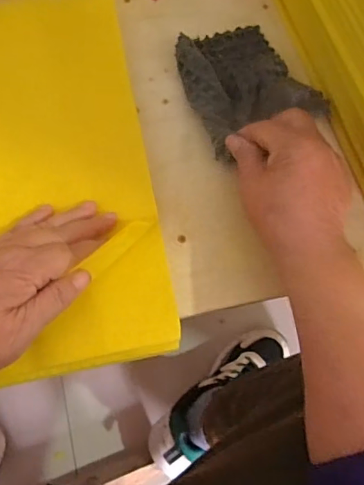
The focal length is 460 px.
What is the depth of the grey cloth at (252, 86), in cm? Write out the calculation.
Endpoints: (176, 40), (232, 161)
Physical size ≈ 11.8 cm
Apparent size = √((232 − 176)² + (161 − 40)²) = 133 px
Distance = focal length × physical size / apparent size = 460 × 11.8 / 133 = 40.8 cm
